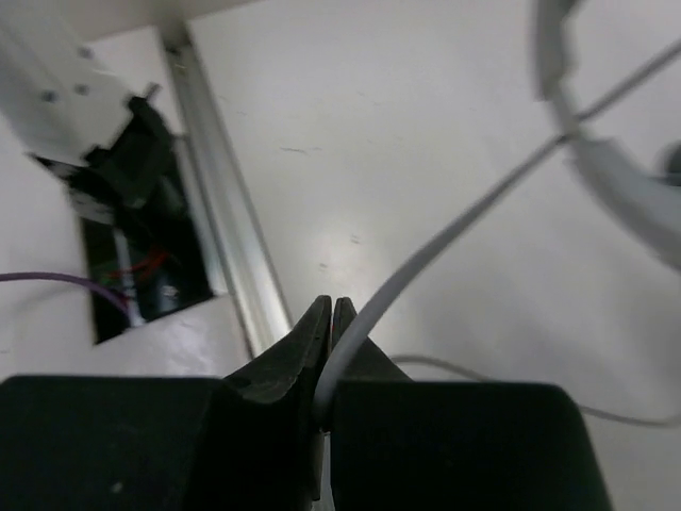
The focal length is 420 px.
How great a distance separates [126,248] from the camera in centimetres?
39.8

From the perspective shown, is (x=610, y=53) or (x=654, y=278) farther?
(x=610, y=53)

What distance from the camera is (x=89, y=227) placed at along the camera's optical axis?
41.1 centimetres

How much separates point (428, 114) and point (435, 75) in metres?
0.062

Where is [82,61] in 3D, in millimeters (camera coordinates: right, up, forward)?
(-162, 116, 250)

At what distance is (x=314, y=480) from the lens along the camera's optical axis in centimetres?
7.3

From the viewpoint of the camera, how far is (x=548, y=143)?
1.464 feet

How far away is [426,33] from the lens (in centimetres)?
52.4

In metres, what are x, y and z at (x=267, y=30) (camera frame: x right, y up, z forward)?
(-0.106, 0.285, 0.533)

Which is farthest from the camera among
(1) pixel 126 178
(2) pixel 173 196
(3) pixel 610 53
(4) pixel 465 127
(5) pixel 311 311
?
(3) pixel 610 53

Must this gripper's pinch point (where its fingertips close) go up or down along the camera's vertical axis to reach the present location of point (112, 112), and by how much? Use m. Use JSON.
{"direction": "up", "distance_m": 0.113}

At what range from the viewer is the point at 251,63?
0.509m

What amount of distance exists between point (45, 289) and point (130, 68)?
0.278 meters

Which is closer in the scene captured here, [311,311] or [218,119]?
[311,311]

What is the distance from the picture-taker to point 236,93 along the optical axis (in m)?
0.490

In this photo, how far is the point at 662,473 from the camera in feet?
1.046

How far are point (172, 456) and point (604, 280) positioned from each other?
1.423ft

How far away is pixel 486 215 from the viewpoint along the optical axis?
415 millimetres

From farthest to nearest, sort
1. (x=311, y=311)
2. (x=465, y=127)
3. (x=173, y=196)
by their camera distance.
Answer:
(x=465, y=127) > (x=173, y=196) > (x=311, y=311)

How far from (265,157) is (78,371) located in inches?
10.54

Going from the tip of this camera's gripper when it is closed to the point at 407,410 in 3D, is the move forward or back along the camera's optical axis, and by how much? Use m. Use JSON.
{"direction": "back", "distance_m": 0.117}

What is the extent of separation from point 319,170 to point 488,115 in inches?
7.94

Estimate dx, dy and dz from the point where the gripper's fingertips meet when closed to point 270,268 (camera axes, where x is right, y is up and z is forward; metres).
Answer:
(-0.069, 0.004, 0.248)

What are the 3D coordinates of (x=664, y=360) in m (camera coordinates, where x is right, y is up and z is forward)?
(0.269, -0.092, 0.353)

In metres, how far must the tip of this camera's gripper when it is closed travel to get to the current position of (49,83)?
0.218

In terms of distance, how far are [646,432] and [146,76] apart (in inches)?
24.26

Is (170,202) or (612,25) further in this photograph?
(612,25)
